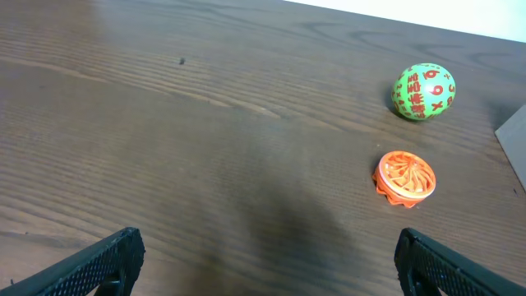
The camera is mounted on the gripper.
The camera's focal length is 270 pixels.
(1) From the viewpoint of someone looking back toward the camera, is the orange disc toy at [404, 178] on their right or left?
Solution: Left.
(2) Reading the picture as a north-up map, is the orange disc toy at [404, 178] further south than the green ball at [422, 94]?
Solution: Yes.
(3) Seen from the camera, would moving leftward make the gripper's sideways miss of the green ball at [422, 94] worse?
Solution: Yes.
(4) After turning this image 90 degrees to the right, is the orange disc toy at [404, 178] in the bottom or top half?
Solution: Bottom.
